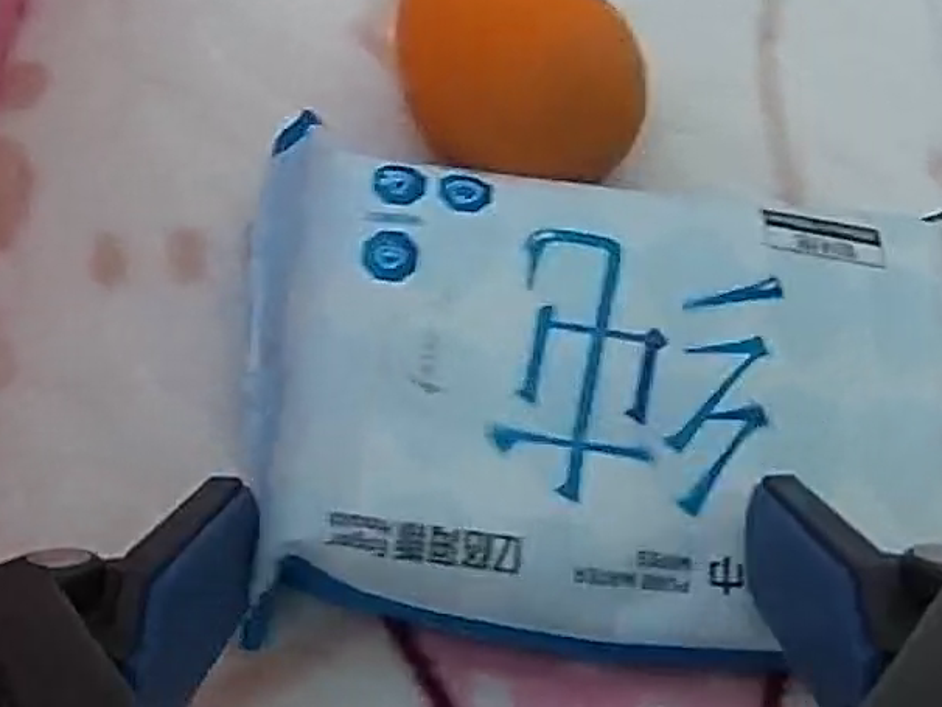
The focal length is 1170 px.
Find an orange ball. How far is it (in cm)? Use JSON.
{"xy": [523, 73], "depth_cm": 18.7}
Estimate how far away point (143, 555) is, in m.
0.11
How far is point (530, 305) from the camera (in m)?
0.17
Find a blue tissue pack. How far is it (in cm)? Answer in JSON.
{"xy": [523, 403], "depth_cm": 16.0}
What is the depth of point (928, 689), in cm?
7.6
